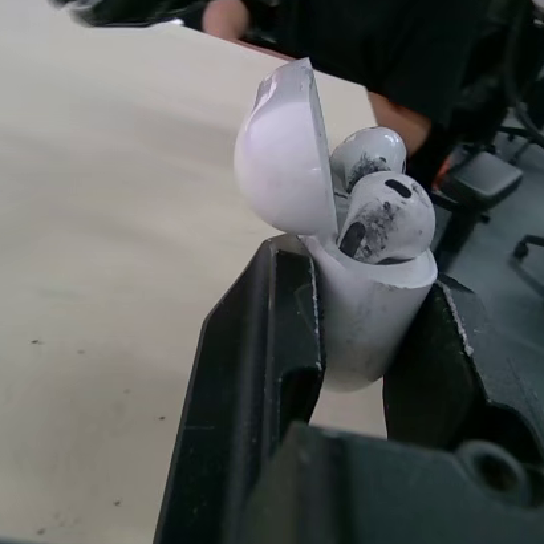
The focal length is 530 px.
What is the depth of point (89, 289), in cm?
22.8
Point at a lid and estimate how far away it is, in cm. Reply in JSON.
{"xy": [281, 158], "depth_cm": 6.9}
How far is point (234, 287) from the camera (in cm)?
7.5
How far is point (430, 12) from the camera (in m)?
0.83
